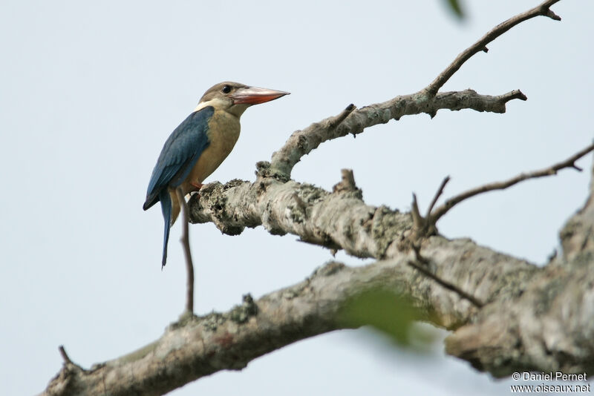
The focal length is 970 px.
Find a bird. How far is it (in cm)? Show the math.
Pixel: (200, 145)
Opposite edges: (162, 267), (245, 84)
Size in the image = √((245 − 162)² + (267 − 84)²) = 201 px
True size ≈ 29.0 cm
Depth = focal length × true size / size in the image = 970 × 29.0 / 201 = 140.0 cm
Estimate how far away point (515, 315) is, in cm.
65.5
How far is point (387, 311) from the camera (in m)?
0.577
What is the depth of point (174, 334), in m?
0.778
